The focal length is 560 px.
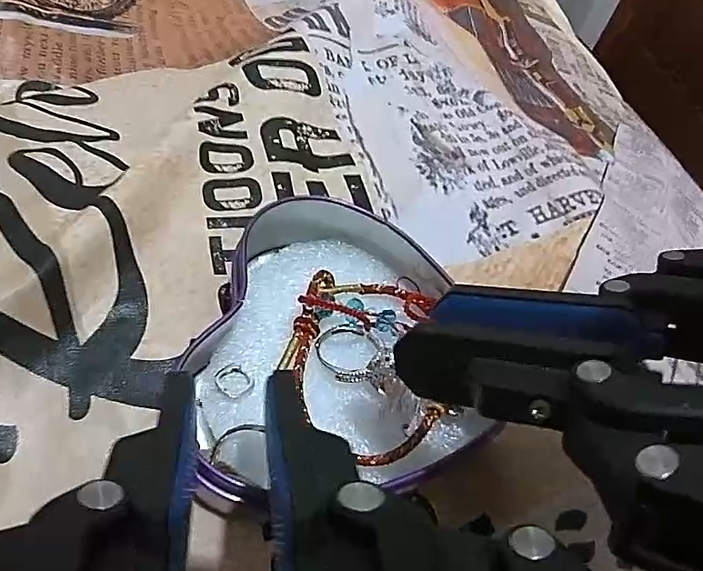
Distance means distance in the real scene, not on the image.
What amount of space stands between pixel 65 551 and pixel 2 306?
0.11 meters

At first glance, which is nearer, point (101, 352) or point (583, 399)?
point (583, 399)

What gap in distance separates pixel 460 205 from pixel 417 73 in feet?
0.34

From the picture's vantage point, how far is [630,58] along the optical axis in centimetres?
185.8

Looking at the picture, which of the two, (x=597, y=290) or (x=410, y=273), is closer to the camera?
(x=410, y=273)

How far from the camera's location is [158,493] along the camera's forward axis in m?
0.08

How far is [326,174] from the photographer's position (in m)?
0.24

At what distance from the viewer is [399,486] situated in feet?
0.47

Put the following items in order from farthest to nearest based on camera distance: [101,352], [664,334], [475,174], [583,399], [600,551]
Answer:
[475,174] > [101,352] > [600,551] > [664,334] > [583,399]

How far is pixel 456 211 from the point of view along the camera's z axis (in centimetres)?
24.8

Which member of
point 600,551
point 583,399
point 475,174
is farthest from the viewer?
point 475,174

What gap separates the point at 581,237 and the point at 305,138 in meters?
0.13

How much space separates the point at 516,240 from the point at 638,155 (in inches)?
7.80

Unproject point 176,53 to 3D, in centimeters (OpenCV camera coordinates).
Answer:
(-12.3, -17.1, 36.9)

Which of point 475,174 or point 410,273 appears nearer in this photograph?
point 410,273

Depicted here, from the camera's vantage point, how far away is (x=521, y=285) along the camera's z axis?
0.737 ft

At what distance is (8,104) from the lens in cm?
23.3

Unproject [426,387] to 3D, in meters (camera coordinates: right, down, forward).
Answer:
(0.018, 0.024, 0.129)

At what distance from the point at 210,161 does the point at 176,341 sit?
0.262 feet

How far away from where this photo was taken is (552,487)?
0.522 ft

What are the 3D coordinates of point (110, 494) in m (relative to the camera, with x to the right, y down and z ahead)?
(-0.036, 0.033, 0.076)

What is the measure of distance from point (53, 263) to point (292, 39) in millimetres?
189

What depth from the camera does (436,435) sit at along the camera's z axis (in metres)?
0.16
